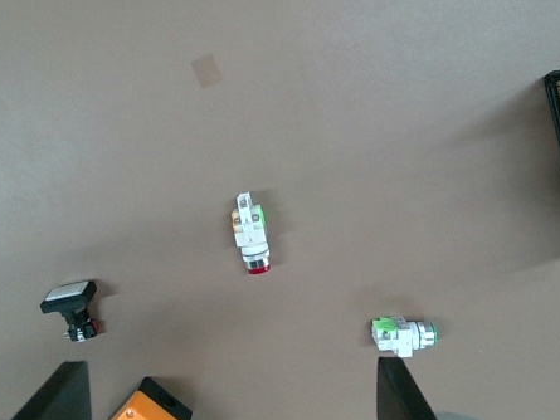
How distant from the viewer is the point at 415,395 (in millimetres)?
129

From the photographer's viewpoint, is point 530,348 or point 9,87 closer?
point 9,87

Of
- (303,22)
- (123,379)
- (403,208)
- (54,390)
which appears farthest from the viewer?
(123,379)

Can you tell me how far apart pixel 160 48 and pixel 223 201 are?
17.2 cm

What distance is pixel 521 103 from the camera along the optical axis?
1.650 feet

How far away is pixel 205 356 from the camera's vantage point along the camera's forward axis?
0.56 metres

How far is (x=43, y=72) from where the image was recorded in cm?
49.4

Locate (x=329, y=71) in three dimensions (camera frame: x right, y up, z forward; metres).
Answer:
(0.050, 0.143, 0.496)

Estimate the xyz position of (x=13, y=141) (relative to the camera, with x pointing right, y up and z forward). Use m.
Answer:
(-0.285, 0.073, 0.507)

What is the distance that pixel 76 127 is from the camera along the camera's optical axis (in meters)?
0.51

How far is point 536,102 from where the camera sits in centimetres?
50.3

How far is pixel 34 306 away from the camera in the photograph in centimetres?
54.3

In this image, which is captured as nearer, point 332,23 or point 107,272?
point 332,23

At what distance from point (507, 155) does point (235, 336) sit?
35.1cm

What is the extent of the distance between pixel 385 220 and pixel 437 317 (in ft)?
0.41

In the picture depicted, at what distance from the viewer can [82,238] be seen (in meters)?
0.53

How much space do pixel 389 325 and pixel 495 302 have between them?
12.1 centimetres
